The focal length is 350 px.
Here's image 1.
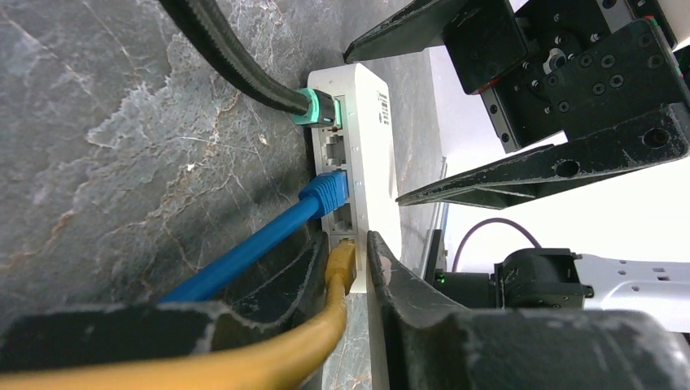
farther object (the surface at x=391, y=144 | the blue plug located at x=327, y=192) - The surface at x=391, y=144
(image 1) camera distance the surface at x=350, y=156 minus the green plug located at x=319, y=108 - 26 mm
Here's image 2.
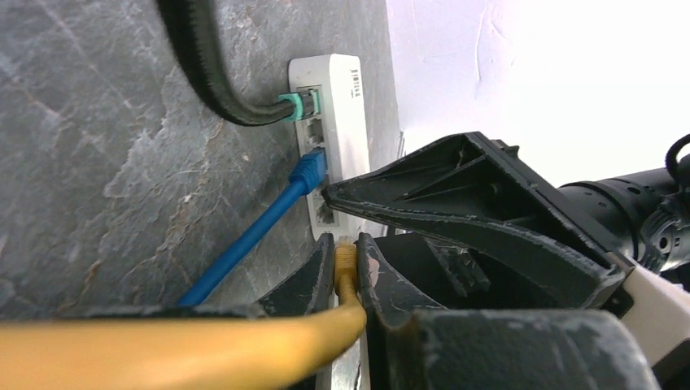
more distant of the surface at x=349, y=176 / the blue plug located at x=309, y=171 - The surface at x=349, y=176
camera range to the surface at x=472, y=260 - 205 mm
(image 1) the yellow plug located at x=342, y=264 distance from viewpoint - 123 mm
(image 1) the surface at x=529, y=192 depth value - 196 mm
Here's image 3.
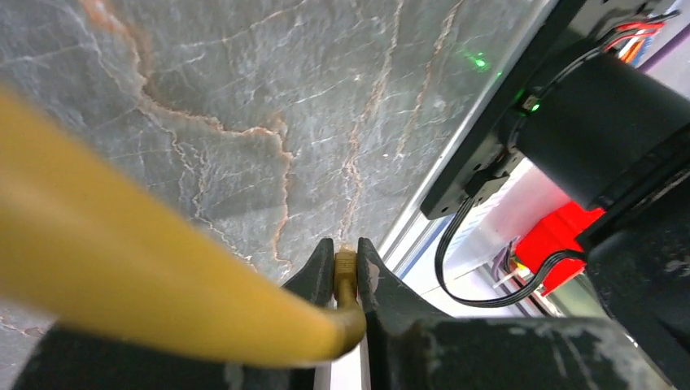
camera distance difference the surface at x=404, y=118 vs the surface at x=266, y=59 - 57 mm
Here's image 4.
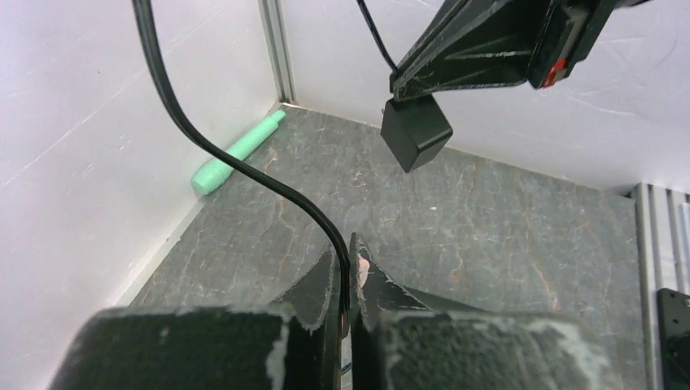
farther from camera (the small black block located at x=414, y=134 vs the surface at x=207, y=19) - The surface at x=207, y=19
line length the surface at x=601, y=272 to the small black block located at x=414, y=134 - 486 mm
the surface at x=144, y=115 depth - 480 mm
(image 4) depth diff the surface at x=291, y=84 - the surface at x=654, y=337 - 299 mm
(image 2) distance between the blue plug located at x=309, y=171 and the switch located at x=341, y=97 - 44 mm
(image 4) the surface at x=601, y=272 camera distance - 542 mm
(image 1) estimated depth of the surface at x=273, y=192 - 132 mm
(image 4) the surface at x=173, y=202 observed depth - 588 mm
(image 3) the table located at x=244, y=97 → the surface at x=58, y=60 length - 45 mm
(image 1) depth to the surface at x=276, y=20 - 138 mm
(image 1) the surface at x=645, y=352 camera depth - 31 mm
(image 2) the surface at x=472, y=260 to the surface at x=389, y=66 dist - 389 mm
